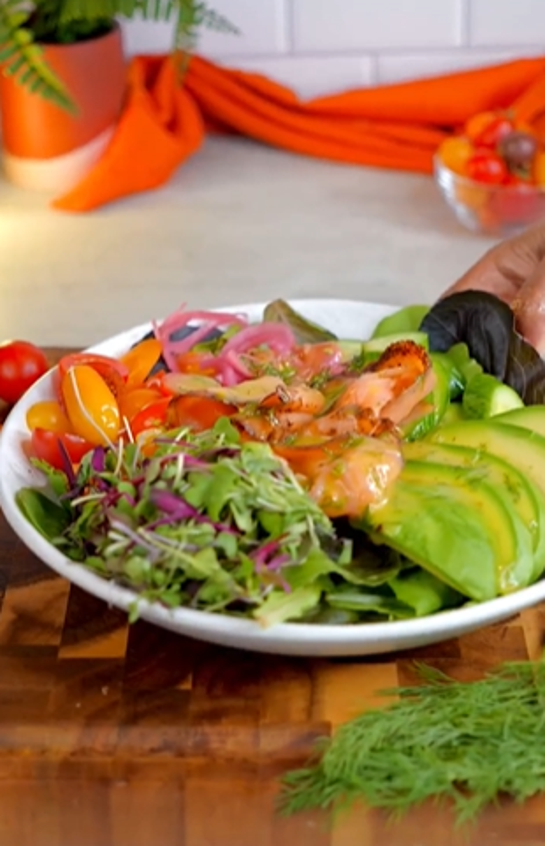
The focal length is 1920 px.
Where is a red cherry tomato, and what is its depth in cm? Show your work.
Position in the image: (99, 364)
Edge pixels: (58, 363), (127, 375)
Apparent span = sqrt((127 - 58)**2 + (375 - 363)**2) = 70 px
Actual span ~ 3.6 cm
Distance from the camera = focal length * actual span / apparent span = 1920 * 3.6 / 70 = 98.7 cm
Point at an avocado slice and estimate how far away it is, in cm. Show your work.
Position in the image: (450, 528)
Edge pixels: (394, 488), (517, 576)
Apparent span = sqrt((517 - 394)**2 + (576 - 488)**2) = 151 px
Actual span ~ 6.6 cm
Distance from the camera = focal length * actual span / apparent span = 1920 * 6.6 / 151 = 83.9 cm
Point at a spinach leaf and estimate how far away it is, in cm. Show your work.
Position in the image: (43, 512)
Edge pixels: (18, 491), (62, 532)
Apparent span = sqrt((62 - 18)**2 + (532 - 491)**2) = 60 px
Actual span ~ 2.8 cm
Distance from the camera = focal length * actual span / apparent span = 1920 * 2.8 / 60 = 89.6 cm
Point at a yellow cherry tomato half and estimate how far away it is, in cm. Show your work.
Position in the image: (90, 405)
Edge pixels: (72, 368), (108, 444)
Apparent span = sqrt((108 - 72)**2 + (444 - 368)**2) = 84 px
Actual span ~ 4.1 cm
Distance from the camera = focal length * actual span / apparent span = 1920 * 4.1 / 84 = 93.7 cm
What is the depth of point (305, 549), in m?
0.816
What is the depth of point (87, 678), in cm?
85.0
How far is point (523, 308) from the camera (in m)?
1.001
